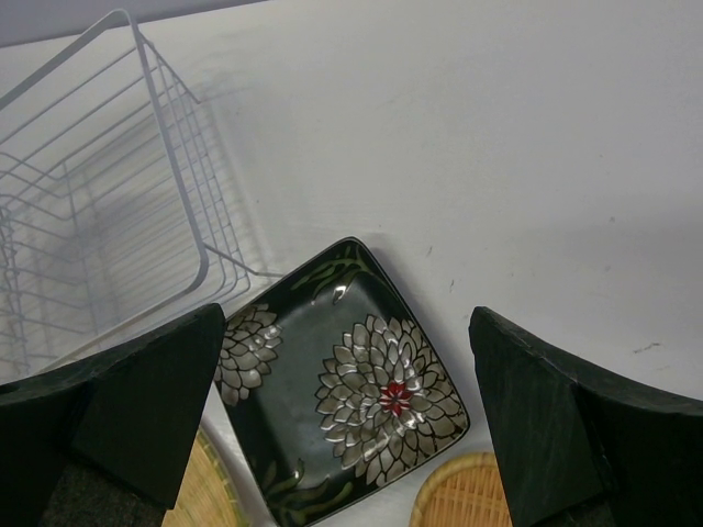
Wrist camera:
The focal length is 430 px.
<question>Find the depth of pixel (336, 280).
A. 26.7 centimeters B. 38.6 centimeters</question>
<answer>B</answer>
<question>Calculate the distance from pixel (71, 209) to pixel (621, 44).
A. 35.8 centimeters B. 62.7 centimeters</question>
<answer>B</answer>
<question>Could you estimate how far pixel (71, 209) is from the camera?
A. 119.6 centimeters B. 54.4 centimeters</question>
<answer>B</answer>
